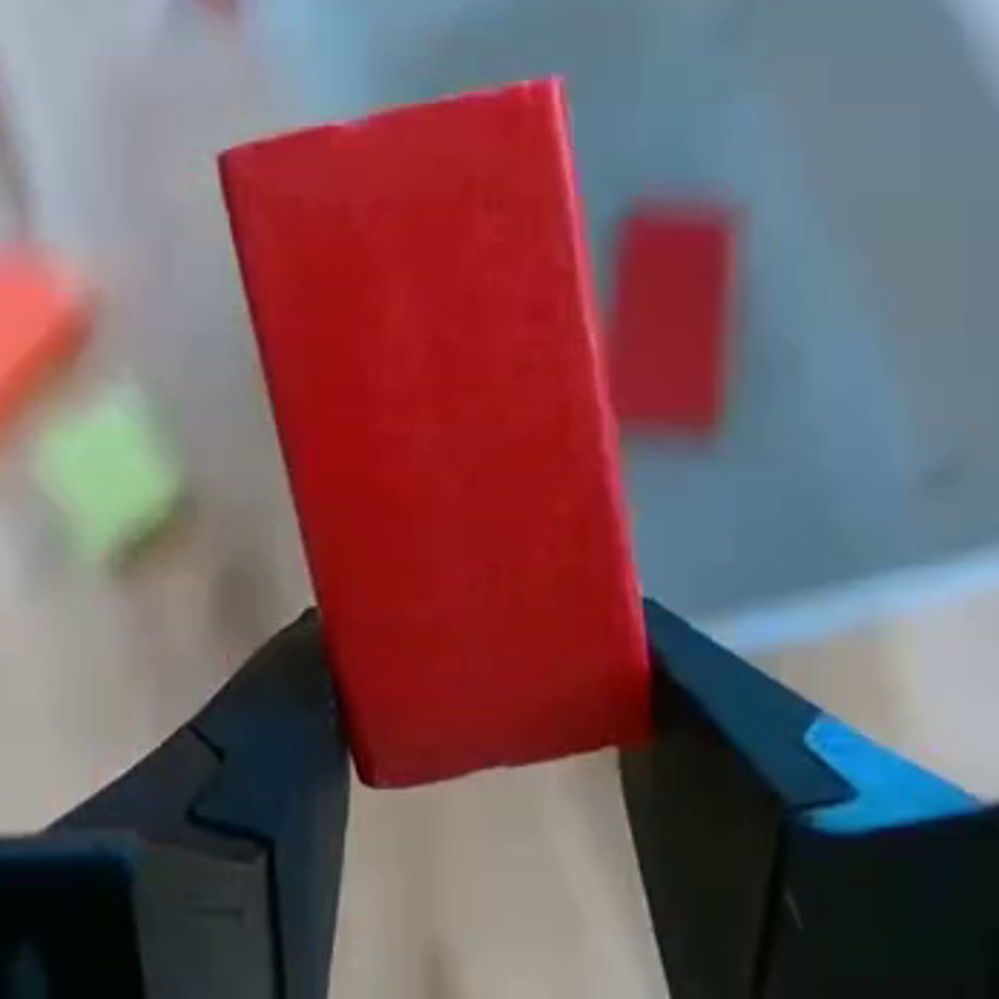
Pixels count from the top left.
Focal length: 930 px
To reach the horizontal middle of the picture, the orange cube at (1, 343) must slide right.
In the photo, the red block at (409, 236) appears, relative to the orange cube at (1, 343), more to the right.
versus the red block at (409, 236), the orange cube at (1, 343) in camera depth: farther
